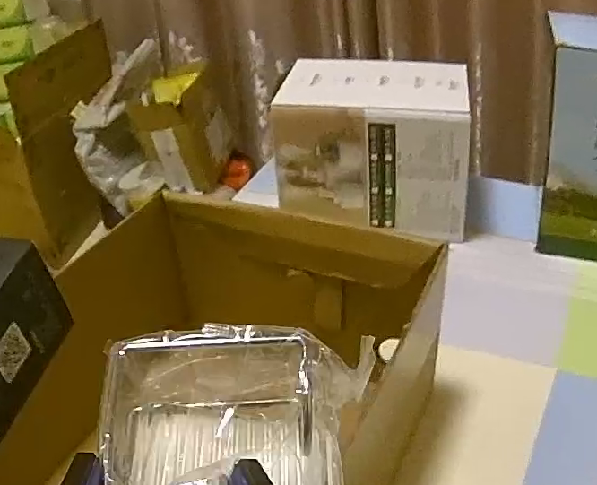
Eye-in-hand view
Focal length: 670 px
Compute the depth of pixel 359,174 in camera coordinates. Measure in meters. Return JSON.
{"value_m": 0.611}
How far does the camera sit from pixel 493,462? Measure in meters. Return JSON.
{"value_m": 0.414}
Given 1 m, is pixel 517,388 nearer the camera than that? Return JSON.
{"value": true}
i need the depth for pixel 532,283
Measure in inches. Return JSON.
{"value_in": 22.5}
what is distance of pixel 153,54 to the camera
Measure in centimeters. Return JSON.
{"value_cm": 124.7}
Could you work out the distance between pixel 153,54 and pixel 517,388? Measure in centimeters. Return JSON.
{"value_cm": 100.9}
